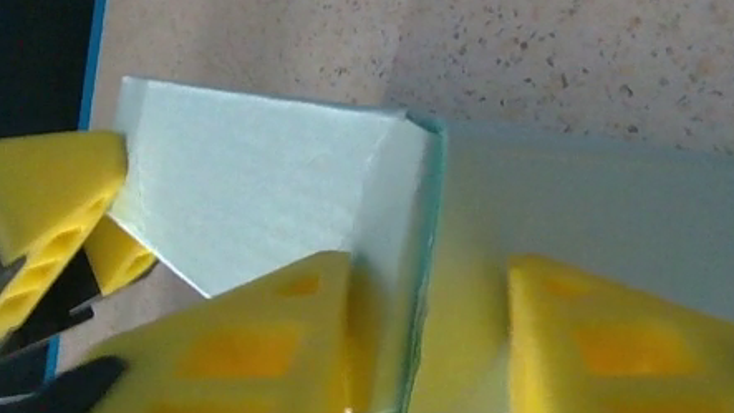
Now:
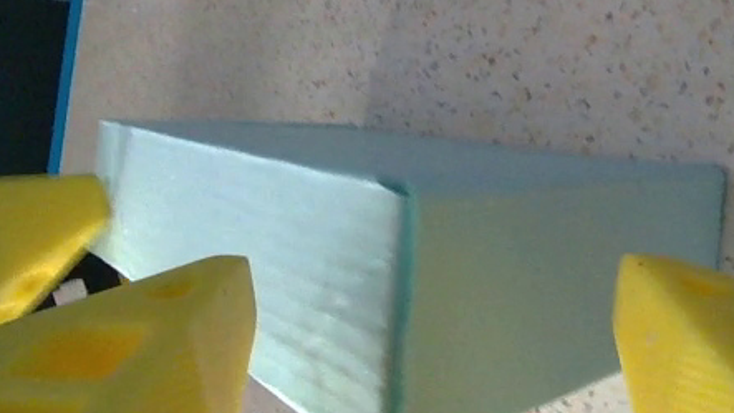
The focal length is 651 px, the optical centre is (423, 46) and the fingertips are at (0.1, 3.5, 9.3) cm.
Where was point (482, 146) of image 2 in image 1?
[515, 126]
